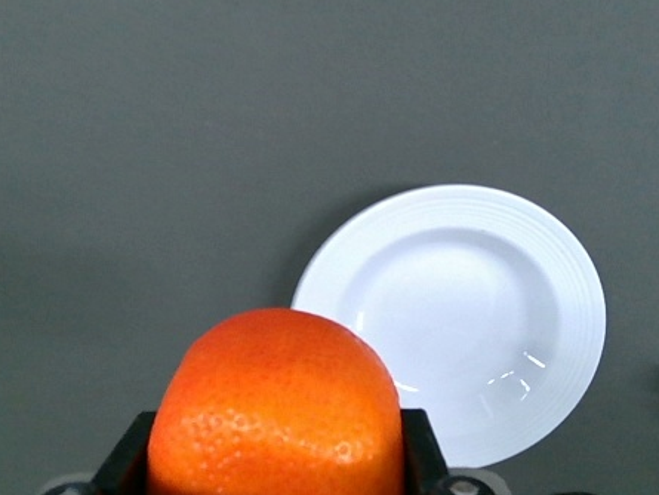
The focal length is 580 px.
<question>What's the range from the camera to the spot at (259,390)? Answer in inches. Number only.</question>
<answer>5.4</answer>
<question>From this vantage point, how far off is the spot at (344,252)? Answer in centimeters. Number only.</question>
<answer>38.9</answer>
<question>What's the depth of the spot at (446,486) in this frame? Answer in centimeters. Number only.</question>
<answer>11.5</answer>
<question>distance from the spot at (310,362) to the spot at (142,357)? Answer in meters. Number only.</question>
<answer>0.335</answer>
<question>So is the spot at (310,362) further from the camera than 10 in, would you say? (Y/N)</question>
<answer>N.</answer>
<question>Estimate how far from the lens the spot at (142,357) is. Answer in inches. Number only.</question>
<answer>17.5</answer>
